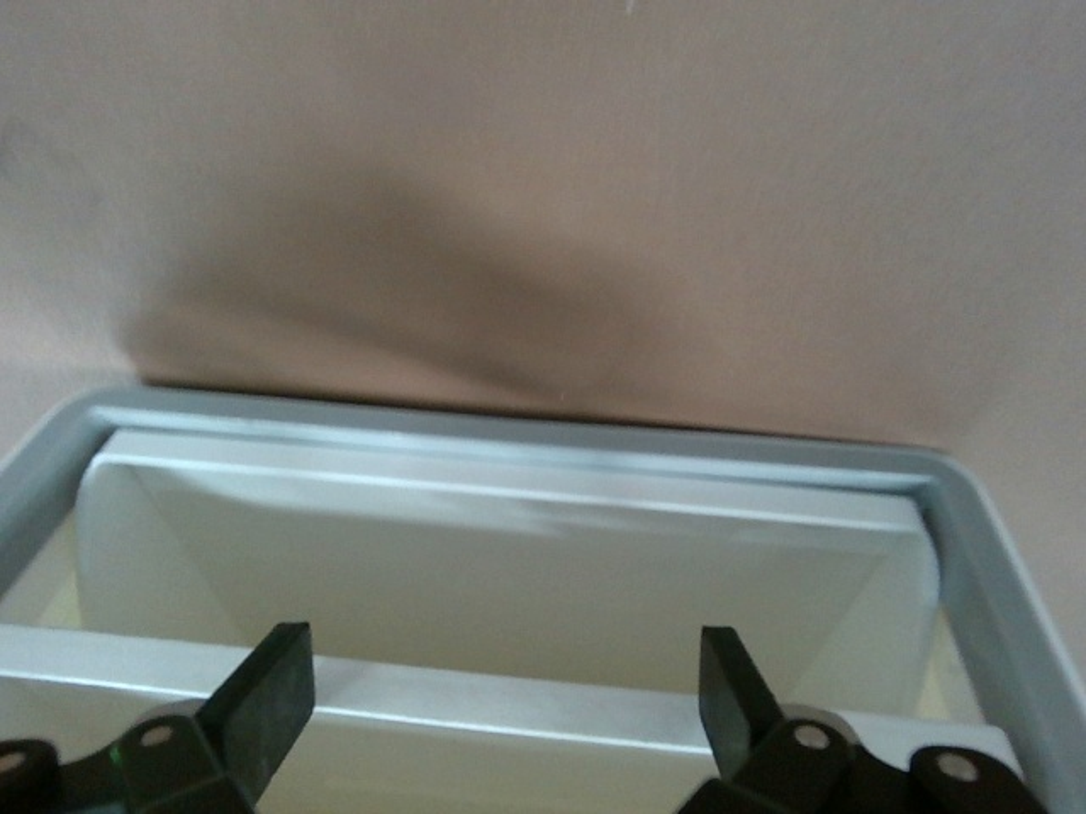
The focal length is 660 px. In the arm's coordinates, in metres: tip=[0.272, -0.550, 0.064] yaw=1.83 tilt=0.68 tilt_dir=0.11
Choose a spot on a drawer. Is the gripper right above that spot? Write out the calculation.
Drawer: pixel (509, 507)
Where the gripper would land: (507, 662)
Error right in the image ≈ -0.006 m
Error up in the image ≈ 0.000 m
Image right, in the arm's axes = (cos(yaw), sin(yaw)) = (cos(1.83), sin(1.83)) = (-0.256, 0.967)
Image up, in the arm's axes = (-sin(yaw), cos(yaw)) = (-0.967, -0.256)
Move = error right × image right + error up × image up = -0.006 × (-0.256, 0.967) + 0.000 × (-0.967, -0.256) = (0.002, -0.006) m
New position = tip + move = (0.272, -0.550) + (0.002, -0.006) = (0.274, -0.556) m
Length of the move = √(0.002² + (-0.006)²) = 0.006 m
Lined up (within 0.02 m)? 0.006 < 0.02, so yes
